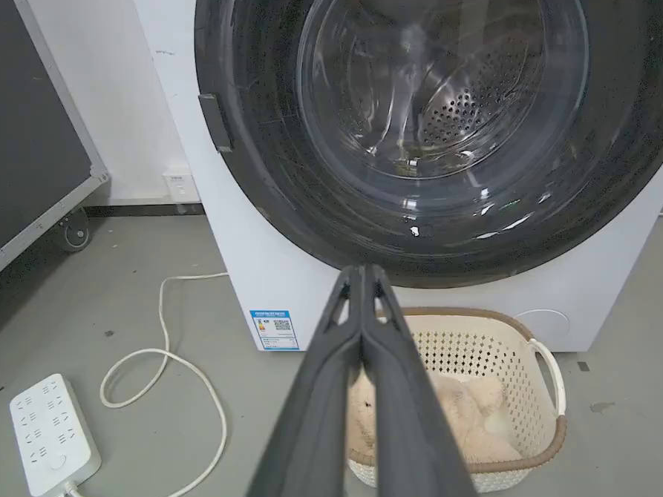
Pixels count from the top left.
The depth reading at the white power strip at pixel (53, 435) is 58.9 cm.
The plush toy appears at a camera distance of 52.7 cm.
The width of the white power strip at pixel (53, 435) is 10.8 cm.
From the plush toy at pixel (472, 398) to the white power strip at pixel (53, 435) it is 69.2 cm.
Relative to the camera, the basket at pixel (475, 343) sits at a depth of 60.0 cm.
